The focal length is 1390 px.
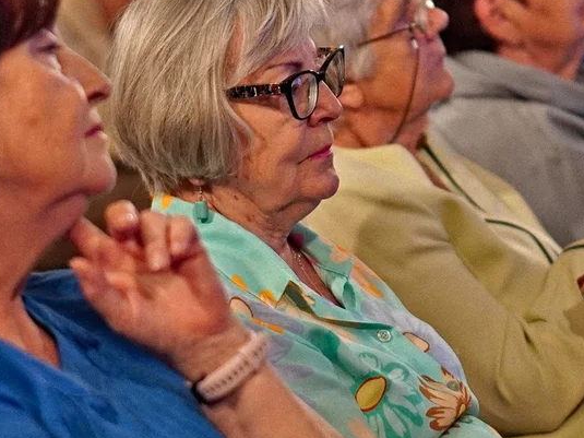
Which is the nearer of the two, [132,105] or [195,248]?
[195,248]

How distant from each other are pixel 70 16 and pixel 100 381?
4089 mm

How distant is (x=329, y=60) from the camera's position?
193 centimetres

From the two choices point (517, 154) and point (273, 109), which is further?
point (517, 154)

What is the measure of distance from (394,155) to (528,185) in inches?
22.0

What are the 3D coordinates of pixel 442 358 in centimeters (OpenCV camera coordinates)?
(21, 20, 198)

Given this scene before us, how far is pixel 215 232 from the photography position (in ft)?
6.11

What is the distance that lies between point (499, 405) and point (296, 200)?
1.69 feet

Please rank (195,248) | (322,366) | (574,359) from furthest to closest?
(574,359) > (322,366) > (195,248)

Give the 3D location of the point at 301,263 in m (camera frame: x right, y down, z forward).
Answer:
(0.01, 0.06, 1.98)

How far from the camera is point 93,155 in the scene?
1.43 metres

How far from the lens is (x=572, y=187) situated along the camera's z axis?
290 centimetres

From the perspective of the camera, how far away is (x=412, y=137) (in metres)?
2.59

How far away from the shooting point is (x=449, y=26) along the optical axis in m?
3.14

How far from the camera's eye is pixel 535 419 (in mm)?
2198

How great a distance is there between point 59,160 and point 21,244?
0.33 feet

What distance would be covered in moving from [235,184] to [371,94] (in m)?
0.66

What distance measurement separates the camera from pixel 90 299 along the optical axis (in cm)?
145

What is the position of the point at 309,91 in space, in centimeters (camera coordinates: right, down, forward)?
(2, -17, 191)

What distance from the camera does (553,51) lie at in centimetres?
314

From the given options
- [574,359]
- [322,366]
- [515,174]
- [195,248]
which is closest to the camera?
[195,248]

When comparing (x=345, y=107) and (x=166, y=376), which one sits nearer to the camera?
(x=166, y=376)

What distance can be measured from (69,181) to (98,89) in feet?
0.40
